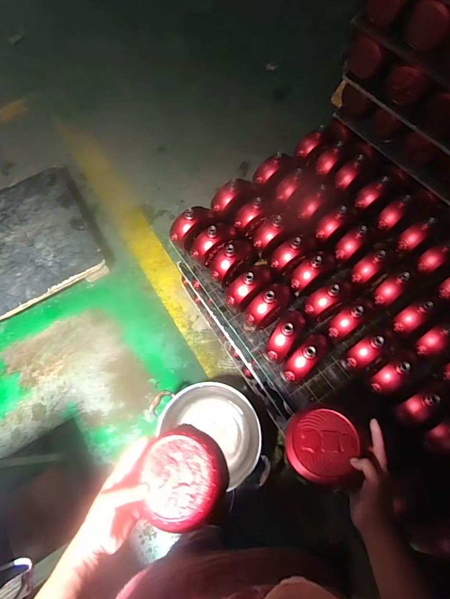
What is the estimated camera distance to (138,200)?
5.294ft

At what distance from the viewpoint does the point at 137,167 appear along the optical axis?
1714 mm

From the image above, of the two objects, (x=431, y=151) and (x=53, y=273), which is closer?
(x=431, y=151)

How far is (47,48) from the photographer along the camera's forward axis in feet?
7.153

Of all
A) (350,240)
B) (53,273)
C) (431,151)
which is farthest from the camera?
(53,273)

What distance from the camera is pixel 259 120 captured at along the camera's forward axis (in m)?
1.842

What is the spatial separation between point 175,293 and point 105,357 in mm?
383

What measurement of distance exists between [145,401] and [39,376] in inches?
17.81

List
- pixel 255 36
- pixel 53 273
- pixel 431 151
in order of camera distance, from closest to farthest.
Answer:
pixel 431 151 → pixel 53 273 → pixel 255 36

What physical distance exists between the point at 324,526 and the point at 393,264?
2.780 feet

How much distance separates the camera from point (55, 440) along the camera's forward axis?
1.310m

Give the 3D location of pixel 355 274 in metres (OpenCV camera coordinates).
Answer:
(0.339, -0.066, 0.914)

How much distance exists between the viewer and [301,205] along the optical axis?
971 mm

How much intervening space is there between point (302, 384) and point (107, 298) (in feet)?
3.064

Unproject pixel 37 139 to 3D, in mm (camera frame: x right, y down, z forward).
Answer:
(-961, -823, 1798)

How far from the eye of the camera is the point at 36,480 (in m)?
1.176

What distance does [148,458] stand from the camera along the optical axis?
1.701ft

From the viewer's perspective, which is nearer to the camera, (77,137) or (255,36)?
(77,137)

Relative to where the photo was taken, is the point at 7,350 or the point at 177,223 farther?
the point at 7,350

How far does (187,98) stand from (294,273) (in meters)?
1.512

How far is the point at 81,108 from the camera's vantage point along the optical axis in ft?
6.127

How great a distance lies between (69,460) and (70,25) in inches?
99.31

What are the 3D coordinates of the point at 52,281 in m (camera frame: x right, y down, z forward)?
(-0.703, -0.075, 1.425)
